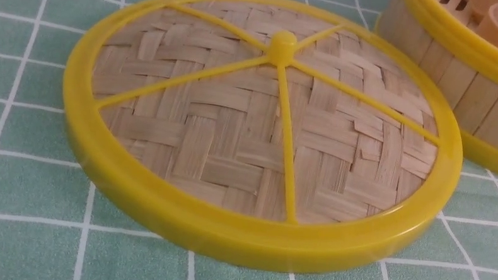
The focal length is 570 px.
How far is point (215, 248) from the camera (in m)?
0.245
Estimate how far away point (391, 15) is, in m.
0.383
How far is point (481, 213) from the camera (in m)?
0.323
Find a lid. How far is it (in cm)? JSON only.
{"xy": [280, 138], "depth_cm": 27.0}
